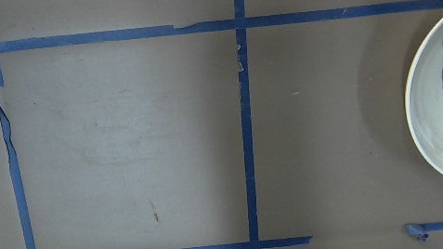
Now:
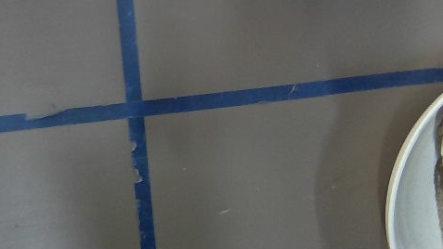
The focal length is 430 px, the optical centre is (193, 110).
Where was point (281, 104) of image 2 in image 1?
[336, 21]
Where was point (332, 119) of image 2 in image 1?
[371, 32]
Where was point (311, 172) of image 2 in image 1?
[355, 68]
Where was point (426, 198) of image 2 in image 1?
[435, 87]
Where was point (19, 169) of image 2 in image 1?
[169, 60]
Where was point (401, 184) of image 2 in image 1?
[417, 76]
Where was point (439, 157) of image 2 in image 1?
out of view
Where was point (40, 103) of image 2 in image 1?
[183, 18]
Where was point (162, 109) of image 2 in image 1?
[258, 23]
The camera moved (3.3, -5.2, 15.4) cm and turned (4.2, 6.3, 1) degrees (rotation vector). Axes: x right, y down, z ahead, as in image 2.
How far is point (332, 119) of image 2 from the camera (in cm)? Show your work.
In image 1: (371, 32)
Lens distortion: small
Corrected for the turn = (371, 32) rotated by (-4.2, -6.3, -1) degrees = (315, 64)
Disparity in y = 64 - 119 = -55 px
Pixels from centre = 64 - 110 = -46 px
Depth = (focal length * move down - pixels from centre * move ahead) / disparity = (430 * (-5.2) - (-46) * 15.4) / (-55) = (-2236 - (-708.4)) / (-55) = -1527.6 / (-55) = 27.8 cm
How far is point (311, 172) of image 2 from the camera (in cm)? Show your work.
In image 1: (355, 68)
Lens distortion: small
Corrected for the turn = (355, 68) rotated by (-4.2, -6.3, -1) degrees = (302, 98)
Disparity in y = 98 - 172 = -74 px
Pixels from centre = 98 - 110 = -12 px
Depth = (focal length * move down - pixels from centre * move ahead) / disparity = (430 * (-5.2) - (-12) * 15.4) / (-74) = (-2236 - (-184.8)) / (-74) = -2051.2 / (-74) = 27.7 cm
